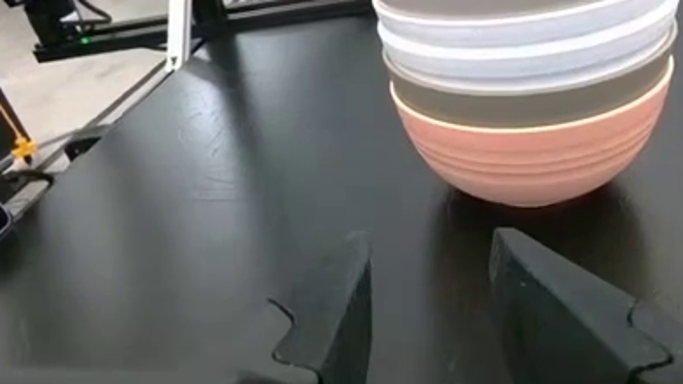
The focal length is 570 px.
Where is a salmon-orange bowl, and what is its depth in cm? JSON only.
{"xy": [526, 168], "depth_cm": 26.6}
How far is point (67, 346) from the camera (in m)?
0.305
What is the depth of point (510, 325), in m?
0.094
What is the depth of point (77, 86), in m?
3.220
